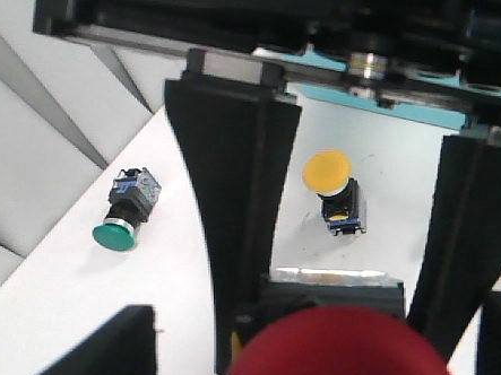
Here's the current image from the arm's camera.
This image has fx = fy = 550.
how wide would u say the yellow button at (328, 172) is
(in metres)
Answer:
Around 0.036 m across.
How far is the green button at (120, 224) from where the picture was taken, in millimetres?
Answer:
493 mm.
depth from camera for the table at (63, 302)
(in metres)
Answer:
That's 0.504 m.
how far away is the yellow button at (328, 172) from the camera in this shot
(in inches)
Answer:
16.2 in from the camera.
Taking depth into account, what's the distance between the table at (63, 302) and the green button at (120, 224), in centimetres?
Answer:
9.0 cm or so.
